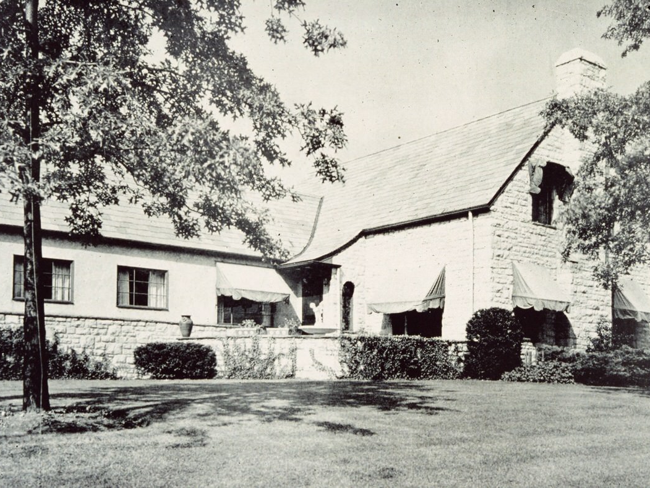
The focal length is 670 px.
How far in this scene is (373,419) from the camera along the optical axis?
10073mm

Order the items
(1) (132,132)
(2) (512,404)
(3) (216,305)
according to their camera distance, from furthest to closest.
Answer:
(3) (216,305), (2) (512,404), (1) (132,132)

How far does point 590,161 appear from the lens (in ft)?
46.7

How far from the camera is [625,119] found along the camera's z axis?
1267cm

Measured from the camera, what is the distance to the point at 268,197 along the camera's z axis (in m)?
11.1

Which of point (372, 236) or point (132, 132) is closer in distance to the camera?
point (132, 132)

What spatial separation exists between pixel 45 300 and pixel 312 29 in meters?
13.1

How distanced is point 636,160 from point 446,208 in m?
8.17

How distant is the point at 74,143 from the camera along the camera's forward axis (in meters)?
9.20

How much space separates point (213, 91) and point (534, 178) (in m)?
13.0

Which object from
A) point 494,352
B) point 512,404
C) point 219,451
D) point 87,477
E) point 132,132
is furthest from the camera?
point 494,352

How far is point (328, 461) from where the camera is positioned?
743 centimetres

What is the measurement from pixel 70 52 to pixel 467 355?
1296 centimetres

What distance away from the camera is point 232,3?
10.2 meters

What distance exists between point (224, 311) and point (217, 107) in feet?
44.8

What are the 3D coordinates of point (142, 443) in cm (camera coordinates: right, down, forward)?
(-219, 239, 799)

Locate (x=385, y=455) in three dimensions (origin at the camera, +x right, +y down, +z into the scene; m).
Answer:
(0.70, 2.45, 7.81)

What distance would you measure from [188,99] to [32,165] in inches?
108

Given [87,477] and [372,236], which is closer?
[87,477]

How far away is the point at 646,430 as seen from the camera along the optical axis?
10213mm

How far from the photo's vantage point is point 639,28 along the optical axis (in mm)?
11922

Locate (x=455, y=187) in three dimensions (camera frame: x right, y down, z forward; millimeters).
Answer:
(4142, -1799, 21416)

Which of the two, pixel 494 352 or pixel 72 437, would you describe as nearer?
pixel 72 437
